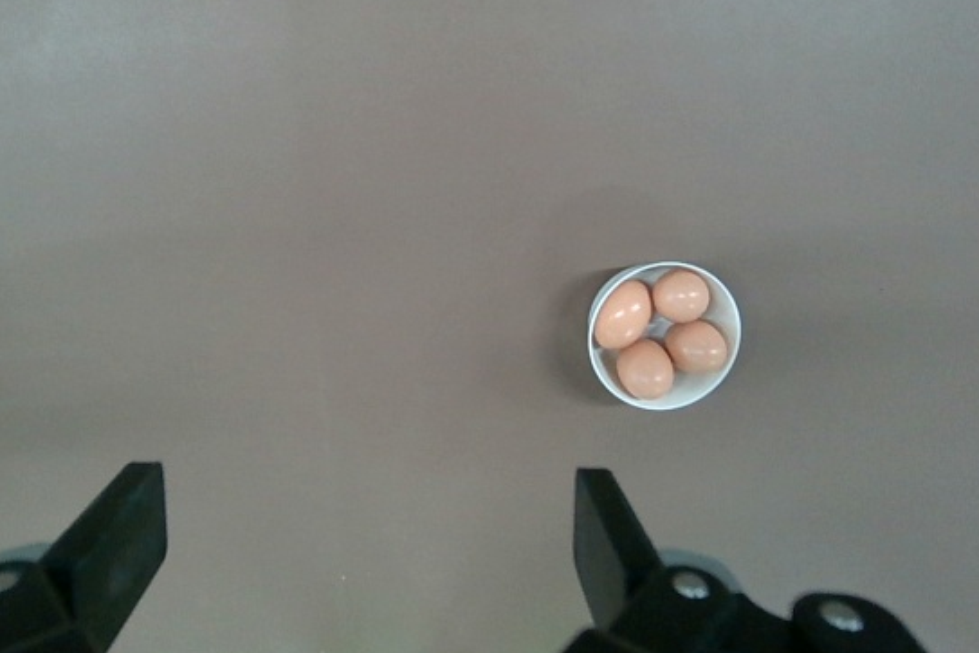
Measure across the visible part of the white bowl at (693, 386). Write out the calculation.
Physical size ≈ 11.7 cm
Edges: (664, 262), (664, 410)
Size in pixels = 410 - 262 = 148 px
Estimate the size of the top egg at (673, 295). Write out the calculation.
Physical size ≈ 4.1 cm
Edges: (653, 295), (709, 295)
Size in pixels = 709 - 653 = 56 px
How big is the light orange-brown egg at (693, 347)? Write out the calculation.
Physical size ≈ 4.2 cm
Edges: (670, 351), (725, 342)
Size in pixels = √((725 - 670)² + (351 - 342)²) = 56 px
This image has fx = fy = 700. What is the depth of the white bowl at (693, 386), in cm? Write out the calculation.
Distance = focal length × physical size / size in pixels = 700 × 11.7 / 148 = 55.3 cm
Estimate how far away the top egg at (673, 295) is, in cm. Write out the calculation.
Distance = focal length × physical size / size in pixels = 700 × 4.1 / 56 = 51.2 cm
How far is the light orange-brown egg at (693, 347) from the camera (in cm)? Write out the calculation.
Distance = focal length × physical size / size in pixels = 700 × 4.2 / 56 = 52.5 cm
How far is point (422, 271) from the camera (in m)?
0.572
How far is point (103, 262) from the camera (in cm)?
56.6
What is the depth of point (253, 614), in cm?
62.2
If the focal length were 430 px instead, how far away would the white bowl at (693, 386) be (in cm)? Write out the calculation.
Distance = focal length × physical size / size in pixels = 430 × 11.7 / 148 = 34.0 cm
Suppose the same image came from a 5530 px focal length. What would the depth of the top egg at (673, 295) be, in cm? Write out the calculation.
Distance = focal length × physical size / size in pixels = 5530 × 4.1 / 56 = 404.9 cm
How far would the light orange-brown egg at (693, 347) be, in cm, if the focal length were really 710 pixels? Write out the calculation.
Distance = focal length × physical size / size in pixels = 710 × 4.2 / 56 = 53.2 cm
